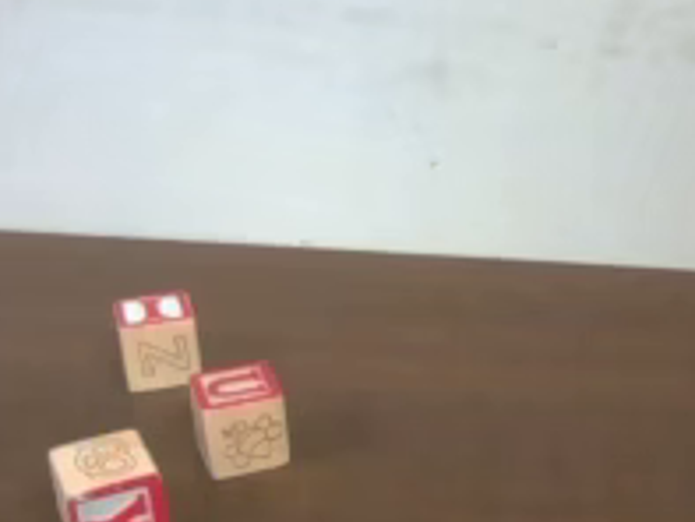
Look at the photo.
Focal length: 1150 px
More than 35 cm between the camera and the surface at (499, 75)? Answer yes or no. Answer: yes
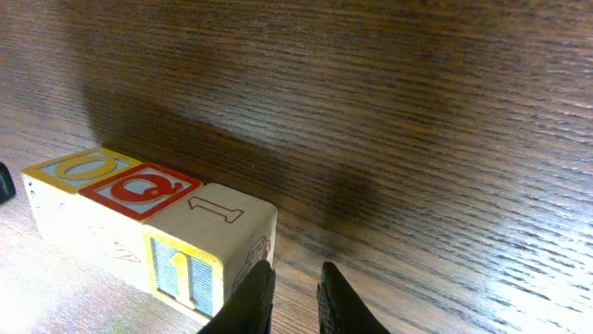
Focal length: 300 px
More than 20 cm between the camera and the surface at (132, 169)? Answer yes or no. Answer: no
